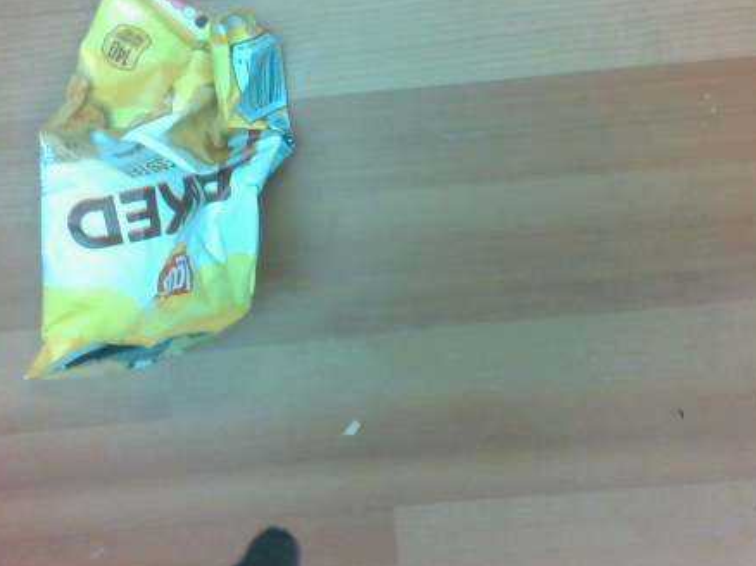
- How wide must the gripper open to fit around the chip bag?
1: 0.135 m
2: 0.087 m
- 2
- How long does the chip bag measure from end to end?
1: 0.147 m
2: 0.303 m
3: 0.211 m
- 1
